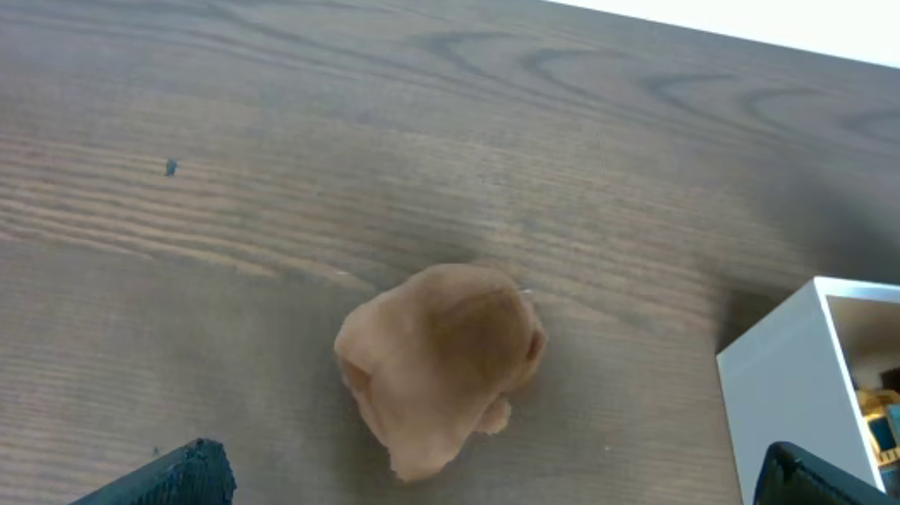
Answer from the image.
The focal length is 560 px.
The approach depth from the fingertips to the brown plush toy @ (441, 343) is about 14 centimetres.
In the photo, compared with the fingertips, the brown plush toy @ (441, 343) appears higher.
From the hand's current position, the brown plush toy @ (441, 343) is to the left.
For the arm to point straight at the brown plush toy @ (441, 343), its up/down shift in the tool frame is 7 centimetres down.
